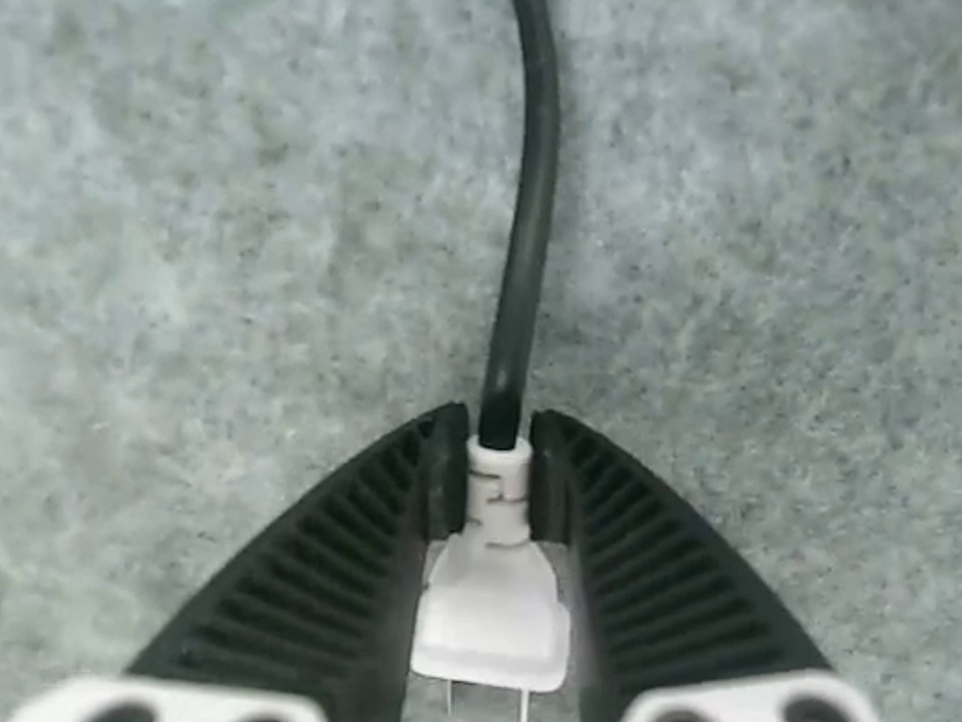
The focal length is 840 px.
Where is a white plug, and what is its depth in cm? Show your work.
Location: (494, 624)
Endpoints: (485, 682), (526, 442)
Size in pixels = sqrt((526 - 485)^2 + (682 - 442)^2) = 243 px
Real size: about 3.5 cm
Distance = focal length * real size / size in pixels = 840 * 3.5 / 243 = 12.1 cm
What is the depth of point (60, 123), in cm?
10.7
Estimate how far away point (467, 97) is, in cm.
11.7
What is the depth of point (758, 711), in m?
0.07
